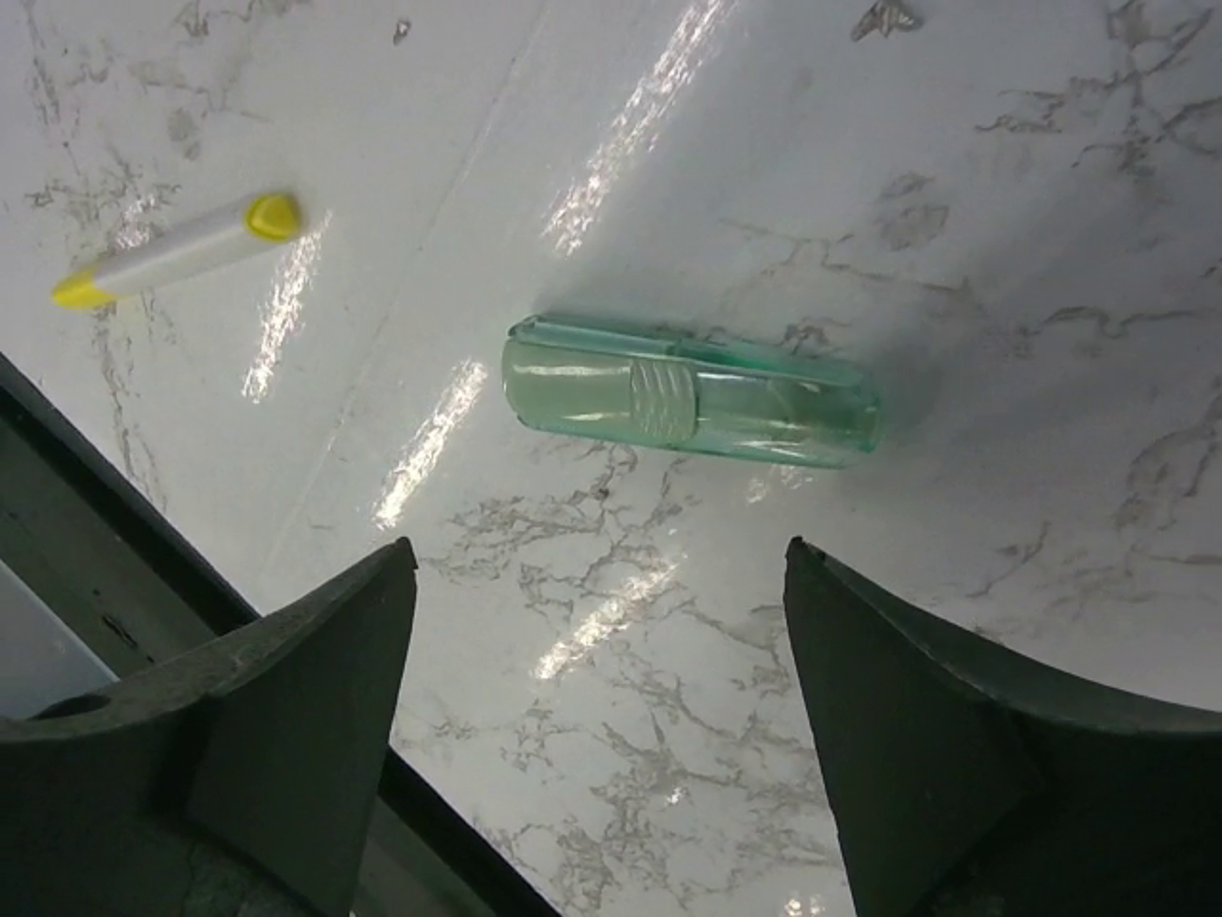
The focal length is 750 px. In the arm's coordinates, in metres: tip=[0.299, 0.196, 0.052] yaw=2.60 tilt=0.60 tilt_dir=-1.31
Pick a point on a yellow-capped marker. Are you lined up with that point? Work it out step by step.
Yellow-capped marker: pixel (256, 224)
Going straight down, the gripper lands at: (675, 475)
Offset right in the image ≈ -0.116 m
Offset up in the image ≈ 0.053 m
Image right, in the arm's axes = (cos(yaw), sin(yaw)) = (cos(2.60), sin(2.60)) = (-0.857, 0.516)
Image up, in the arm's axes = (-sin(yaw), cos(yaw)) = (-0.516, -0.857)
Move = offset right · image right + offset up · image up = -0.116 · (-0.857, 0.516) + 0.053 · (-0.516, -0.857) = (0.072, -0.105) m
New position = tip + move = (0.299, 0.196) + (0.072, -0.105) = (0.371, 0.091) m
Distance to move = √(0.072² + (-0.105)²) = 0.127 m
Lined up (within 0.02 m)? 0.127 ≥ 0.02, so no
